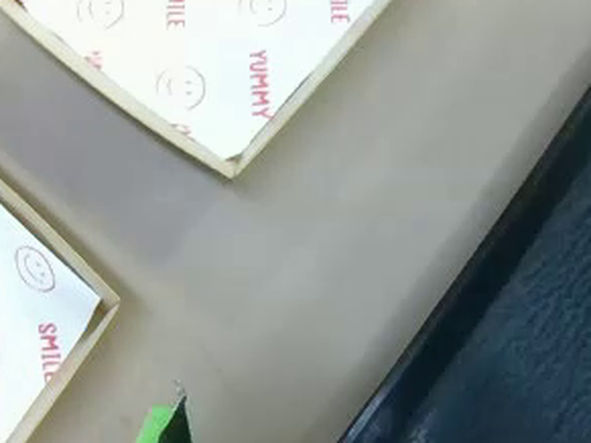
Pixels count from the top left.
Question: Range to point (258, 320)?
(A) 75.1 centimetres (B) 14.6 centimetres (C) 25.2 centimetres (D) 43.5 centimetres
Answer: C

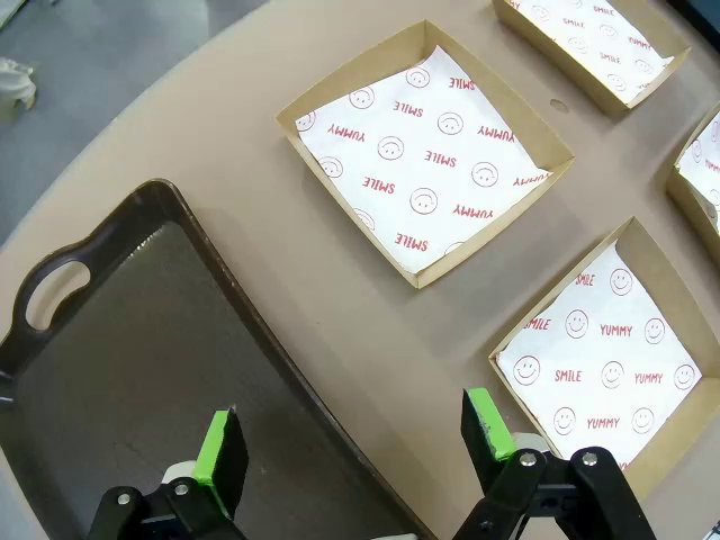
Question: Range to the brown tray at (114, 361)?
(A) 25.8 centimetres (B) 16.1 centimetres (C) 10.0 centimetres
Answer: A

